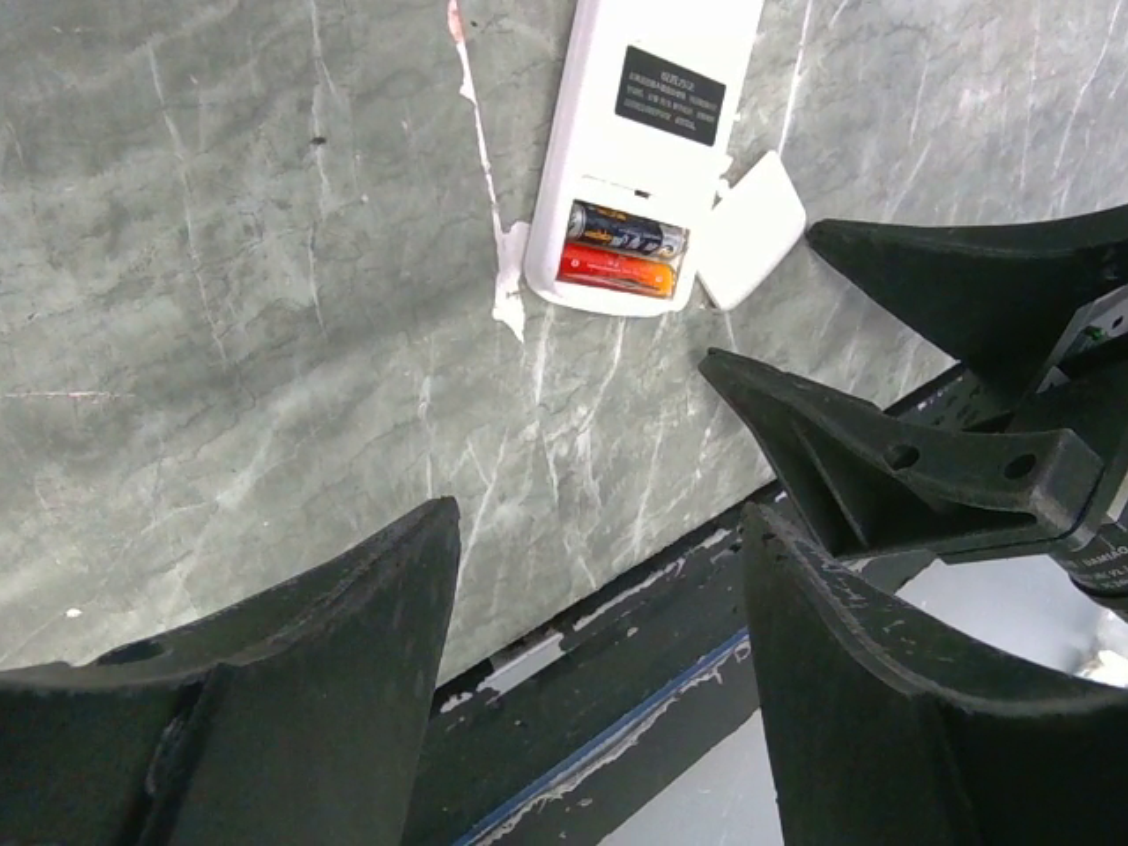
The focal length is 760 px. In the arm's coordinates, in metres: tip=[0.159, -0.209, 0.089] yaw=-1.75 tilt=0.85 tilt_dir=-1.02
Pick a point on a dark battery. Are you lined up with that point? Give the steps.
Dark battery: at (601, 228)
Spot straight below the gripper: (416, 409)
Gap right in the picture ~ 0.049 m
Gap up in the picture ~ 0.047 m
Picture right, in the arm's axes = (cos(yaw), sin(yaw)) = (cos(-1.75), sin(-1.75)) = (-0.178, -0.984)
Picture up, in the arm's axes = (-sin(yaw), cos(yaw)) = (0.984, -0.178)
Move = gap right * picture right + gap up * picture up = 0.049 * (-0.178, -0.984) + 0.047 * (0.984, -0.178) = (0.038, -0.057) m
Goal = tip + move = (0.159, -0.209) + (0.038, -0.057) = (0.197, -0.266) m
Length of the move = sqrt(0.038**2 + (-0.057)**2) = 0.069 m
Lined up (within 0.02 m)? 0.069 >= 0.02, so no
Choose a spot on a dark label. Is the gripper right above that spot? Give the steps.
Dark label: at (670, 97)
Spot straight below the gripper: (416, 409)
Gap right in the picture ~ 0.069 m
Gap up in the picture ~ 0.080 m
Picture right, in the arm's axes = (cos(yaw), sin(yaw)) = (cos(-1.75), sin(-1.75)) = (-0.178, -0.984)
Picture up, in the arm's axes = (-sin(yaw), cos(yaw)) = (0.984, -0.178)
Move = gap right * picture right + gap up * picture up = 0.069 * (-0.178, -0.984) + 0.080 * (0.984, -0.178) = (0.066, -0.082) m
Goal = tip + move = (0.159, -0.209) + (0.066, -0.082) = (0.225, -0.291) m
Length of the move = sqrt(0.066**2 + (-0.082)**2) = 0.105 m
Lined up (within 0.02 m)? 0.105 >= 0.02, so no
